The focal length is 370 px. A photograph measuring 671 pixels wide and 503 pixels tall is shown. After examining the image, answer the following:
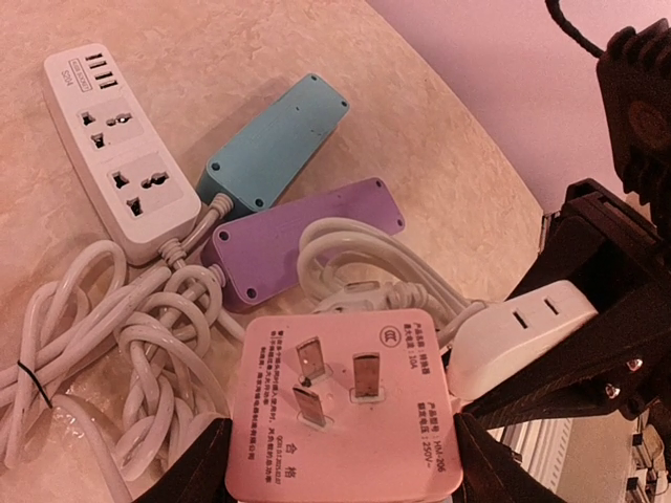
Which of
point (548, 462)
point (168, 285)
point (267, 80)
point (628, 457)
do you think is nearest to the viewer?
point (168, 285)

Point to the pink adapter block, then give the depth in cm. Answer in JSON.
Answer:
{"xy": [341, 402], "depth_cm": 9.4}

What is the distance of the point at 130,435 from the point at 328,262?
131 mm

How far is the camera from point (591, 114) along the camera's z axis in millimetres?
496

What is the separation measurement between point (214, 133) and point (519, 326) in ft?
0.812

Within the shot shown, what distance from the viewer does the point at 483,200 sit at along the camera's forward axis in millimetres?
462

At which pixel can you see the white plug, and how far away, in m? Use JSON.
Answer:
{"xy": [524, 325], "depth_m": 0.099}

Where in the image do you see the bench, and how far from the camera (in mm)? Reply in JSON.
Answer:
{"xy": [210, 42], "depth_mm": 293}

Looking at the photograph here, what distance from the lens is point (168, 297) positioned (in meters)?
0.173

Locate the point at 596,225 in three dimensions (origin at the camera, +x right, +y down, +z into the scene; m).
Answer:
(0.098, -0.010, 0.116)

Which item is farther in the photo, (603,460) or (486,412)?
(603,460)

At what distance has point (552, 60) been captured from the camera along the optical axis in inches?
18.99

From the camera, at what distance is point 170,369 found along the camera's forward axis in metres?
0.172

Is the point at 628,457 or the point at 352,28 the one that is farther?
the point at 628,457

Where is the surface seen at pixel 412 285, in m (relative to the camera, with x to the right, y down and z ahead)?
(0.032, 0.014, 0.153)

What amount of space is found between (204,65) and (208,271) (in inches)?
7.90

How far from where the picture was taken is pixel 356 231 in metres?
0.172

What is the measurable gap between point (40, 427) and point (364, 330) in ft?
0.588

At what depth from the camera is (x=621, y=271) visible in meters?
0.107

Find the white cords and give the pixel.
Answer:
(157,325)

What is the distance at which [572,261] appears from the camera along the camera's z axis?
11.6cm
